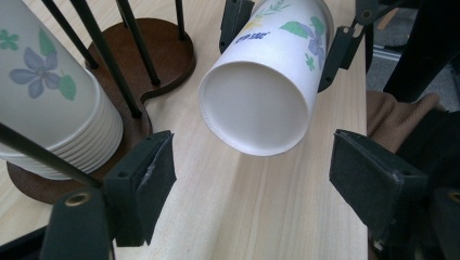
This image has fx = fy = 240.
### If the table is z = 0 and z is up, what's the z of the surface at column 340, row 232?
0.0 centimetres.

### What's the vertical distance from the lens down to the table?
18.4 centimetres.

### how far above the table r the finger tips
8.2 centimetres.

